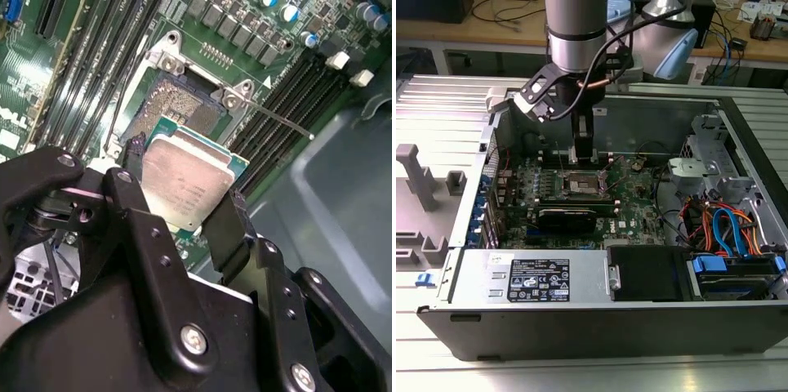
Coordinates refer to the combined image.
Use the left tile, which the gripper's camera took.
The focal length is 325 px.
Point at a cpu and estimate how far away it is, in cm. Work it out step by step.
Position in the image: (176, 172)
Edges: (144, 156), (220, 200)
Size in pixels = √((220 - 144)² + (200 - 156)²) = 88 px
Actual size ≈ 4.2 cm
Depth = focal length × actual size / size in pixels = 325 × 4.2 / 88 = 15.5 cm
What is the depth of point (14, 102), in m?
0.215
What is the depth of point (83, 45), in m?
0.193
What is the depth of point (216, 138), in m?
0.225
